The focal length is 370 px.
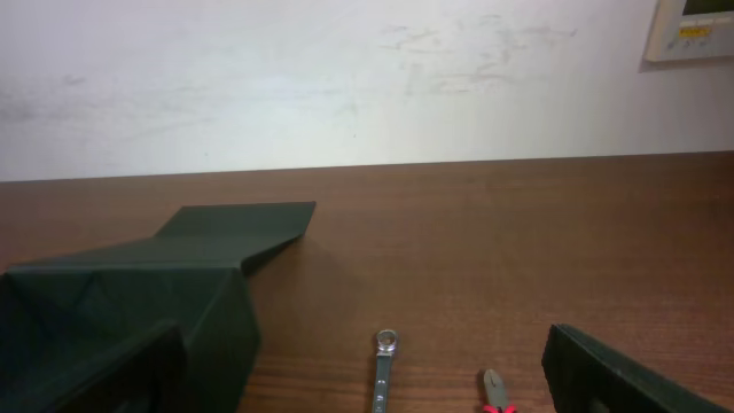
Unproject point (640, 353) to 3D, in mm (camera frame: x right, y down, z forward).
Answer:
(209, 112, 278)

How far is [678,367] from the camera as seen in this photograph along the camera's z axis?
0.266 meters

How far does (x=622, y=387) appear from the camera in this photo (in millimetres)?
67

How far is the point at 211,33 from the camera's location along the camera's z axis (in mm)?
550

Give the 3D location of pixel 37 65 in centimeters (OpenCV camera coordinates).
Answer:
(-52.4, -22.4, 59.2)

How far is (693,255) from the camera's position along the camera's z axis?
369mm

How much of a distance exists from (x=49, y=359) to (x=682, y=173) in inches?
30.16

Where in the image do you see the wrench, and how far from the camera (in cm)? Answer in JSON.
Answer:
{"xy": [384, 367], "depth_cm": 28.2}

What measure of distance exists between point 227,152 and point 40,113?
1.062 ft

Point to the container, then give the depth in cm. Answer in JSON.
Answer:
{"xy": [139, 286], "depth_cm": 29.6}

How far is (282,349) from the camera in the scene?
1.014 ft

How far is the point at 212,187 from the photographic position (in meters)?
0.601

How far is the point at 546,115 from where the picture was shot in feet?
1.866

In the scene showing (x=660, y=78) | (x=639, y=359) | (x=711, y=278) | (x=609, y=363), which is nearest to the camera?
(x=609, y=363)

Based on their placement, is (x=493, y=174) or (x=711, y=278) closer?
(x=711, y=278)

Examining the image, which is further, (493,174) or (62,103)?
(62,103)

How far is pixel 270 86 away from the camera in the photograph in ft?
1.909

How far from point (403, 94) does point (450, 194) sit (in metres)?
0.174

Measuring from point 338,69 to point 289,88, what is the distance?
0.084m
